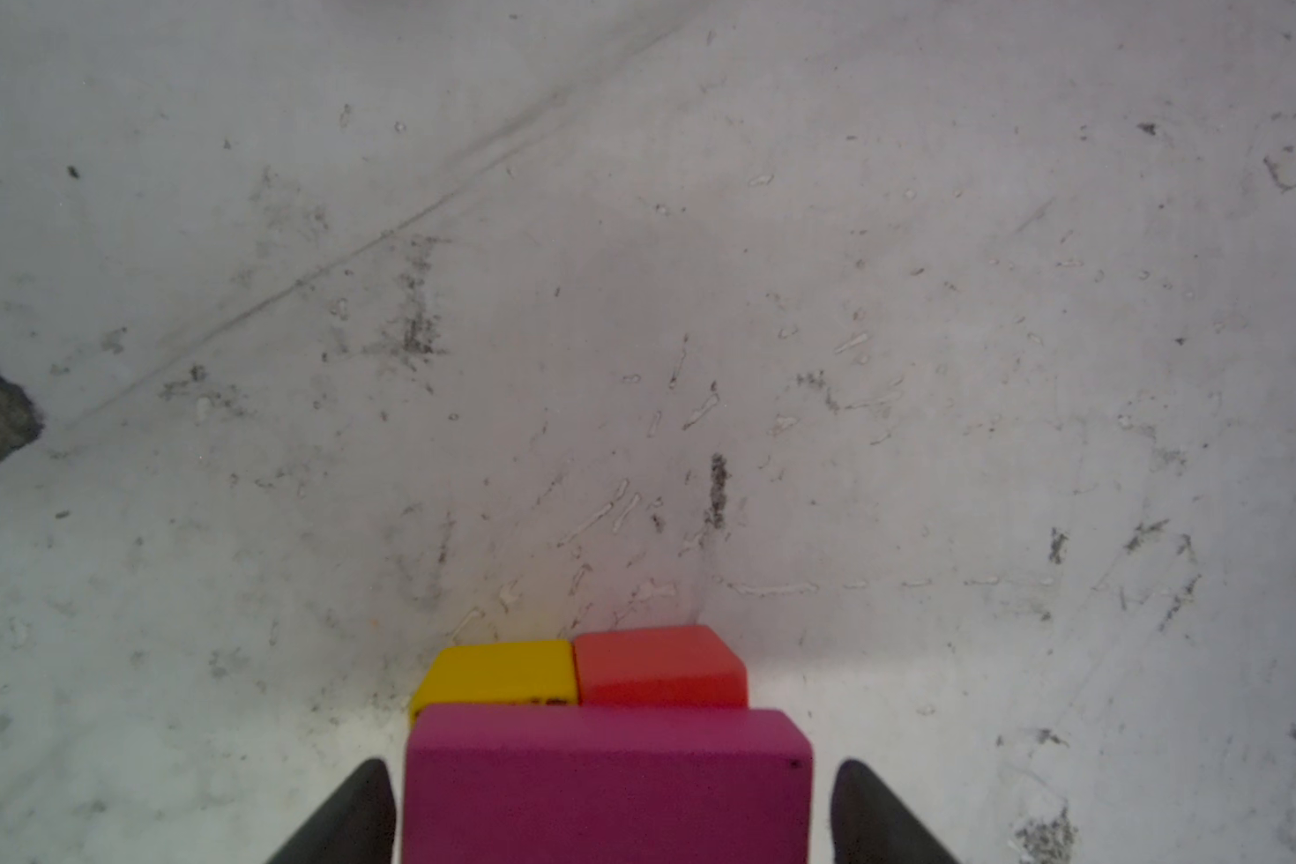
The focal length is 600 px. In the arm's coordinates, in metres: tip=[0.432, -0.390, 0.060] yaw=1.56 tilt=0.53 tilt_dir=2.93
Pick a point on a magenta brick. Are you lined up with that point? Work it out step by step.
Magenta brick: at (595, 828)
Where the gripper would land: (613, 804)
Offset right in the picture ≈ -0.003 m
Offset up in the picture ≈ 0.001 m
Picture right, in the arm's axes = (cos(yaw), sin(yaw)) = (cos(1.56), sin(1.56)) = (0.011, 1.000)
Picture up, in the arm's axes = (-sin(yaw), cos(yaw)) = (-1.000, 0.011)
Move = offset right · picture right + offset up · picture up = -0.003 · (0.011, 1.000) + 0.001 · (-1.000, 0.011) = (-0.001, -0.003) m
New position = tip + move = (0.432, -0.390) + (-0.001, -0.003) = (0.431, -0.393) m
Length of the move = √((-0.001)² + (-0.003)²) = 0.003 m
Lined up (within 0.02 m)? 0.003 < 0.02, so yes
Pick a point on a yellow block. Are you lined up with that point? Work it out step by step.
Yellow block: at (502, 674)
Where the gripper would land: (613, 804)
Offset right in the picture ≈ -0.018 m
Offset up in the picture ≈ 0.016 m
Picture right, in the arm's axes = (cos(yaw), sin(yaw)) = (cos(1.56), sin(1.56)) = (0.011, 1.000)
Picture up, in the arm's axes = (-sin(yaw), cos(yaw)) = (-1.000, 0.011)
Move = offset right · picture right + offset up · picture up = -0.018 · (0.011, 1.000) + 0.016 · (-1.000, 0.011) = (-0.016, -0.018) m
New position = tip + move = (0.432, -0.390) + (-0.016, -0.018) = (0.416, -0.408) m
Length of the move = √((-0.016)² + (-0.018)²) = 0.024 m
Lined up (within 0.02 m)? 0.024 ≥ 0.02, so no
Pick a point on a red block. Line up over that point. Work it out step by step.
Red block: at (654, 666)
Where the gripper would land: (613, 804)
Offset right in the picture ≈ 0.009 m
Offset up in the picture ≈ 0.017 m
Picture right, in the arm's axes = (cos(yaw), sin(yaw)) = (cos(1.56), sin(1.56)) = (0.011, 1.000)
Picture up, in the arm's axes = (-sin(yaw), cos(yaw)) = (-1.000, 0.011)
Move = offset right · picture right + offset up · picture up = 0.009 · (0.011, 1.000) + 0.017 · (-1.000, 0.011) = (-0.017, 0.009) m
New position = tip + move = (0.432, -0.390) + (-0.017, 0.009) = (0.415, -0.381) m
Length of the move = √((-0.017)² + 0.009²) = 0.019 m
Lined up before the move (within 0.02 m)? 0.019 < 0.02, so yes
